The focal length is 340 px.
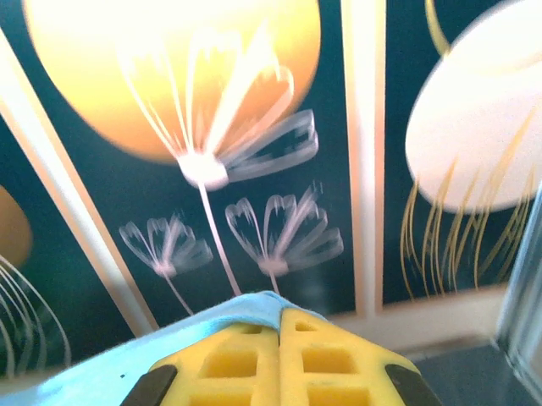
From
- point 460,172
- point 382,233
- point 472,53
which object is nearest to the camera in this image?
point 472,53

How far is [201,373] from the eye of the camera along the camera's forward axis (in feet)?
0.208

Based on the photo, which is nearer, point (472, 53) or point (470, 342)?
point (472, 53)

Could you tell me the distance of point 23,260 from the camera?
42.8 cm

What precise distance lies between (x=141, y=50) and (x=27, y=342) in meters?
0.475

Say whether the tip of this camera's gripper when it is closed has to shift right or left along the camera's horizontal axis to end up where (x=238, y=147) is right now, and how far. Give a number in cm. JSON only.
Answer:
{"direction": "left", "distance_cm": 3.8}

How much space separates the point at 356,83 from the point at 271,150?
0.114 meters

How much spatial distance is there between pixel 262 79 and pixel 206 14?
0.078 m

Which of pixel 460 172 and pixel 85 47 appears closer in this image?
pixel 85 47

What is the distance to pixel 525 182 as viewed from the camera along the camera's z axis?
0.434 m

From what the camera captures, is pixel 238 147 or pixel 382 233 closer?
pixel 238 147

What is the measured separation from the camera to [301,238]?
1.473 feet

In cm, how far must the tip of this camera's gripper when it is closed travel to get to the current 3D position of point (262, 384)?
3.6

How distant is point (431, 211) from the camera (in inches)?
17.55

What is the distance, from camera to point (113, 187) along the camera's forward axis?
1.270ft

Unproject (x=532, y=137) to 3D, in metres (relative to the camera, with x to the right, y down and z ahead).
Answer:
(0.317, -0.084, 0.401)

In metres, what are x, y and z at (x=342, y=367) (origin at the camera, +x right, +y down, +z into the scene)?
(0.015, 0.034, 0.071)

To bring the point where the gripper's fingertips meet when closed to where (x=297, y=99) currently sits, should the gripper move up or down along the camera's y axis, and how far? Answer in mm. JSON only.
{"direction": "up", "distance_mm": 148}

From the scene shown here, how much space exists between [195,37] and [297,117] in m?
0.128

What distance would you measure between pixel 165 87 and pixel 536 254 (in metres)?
0.547

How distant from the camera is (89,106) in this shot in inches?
13.31

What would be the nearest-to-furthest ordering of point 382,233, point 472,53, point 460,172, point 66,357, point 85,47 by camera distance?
point 85,47 < point 472,53 < point 460,172 < point 382,233 < point 66,357

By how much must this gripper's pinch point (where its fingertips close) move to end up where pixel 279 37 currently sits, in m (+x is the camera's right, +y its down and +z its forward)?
(0.006, -0.197, 0.228)

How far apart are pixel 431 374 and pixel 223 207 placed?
414 mm

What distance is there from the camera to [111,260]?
0.440 meters

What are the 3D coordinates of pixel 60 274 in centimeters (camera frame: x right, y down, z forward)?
(-28.3, 9.1, 44.6)

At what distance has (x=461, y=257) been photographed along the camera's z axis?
1.623ft
